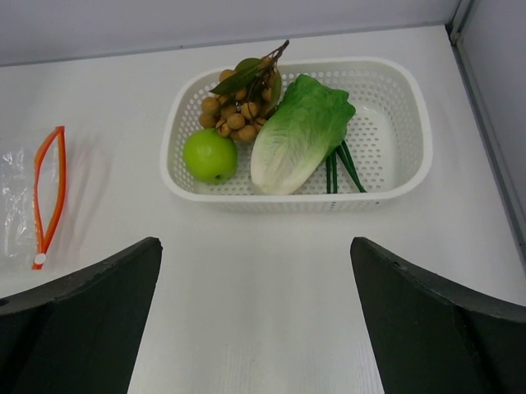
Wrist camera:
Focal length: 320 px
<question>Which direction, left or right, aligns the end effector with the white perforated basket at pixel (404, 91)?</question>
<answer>right</answer>
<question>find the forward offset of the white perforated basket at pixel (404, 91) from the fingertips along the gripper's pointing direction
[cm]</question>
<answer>32.9 centimeters</answer>
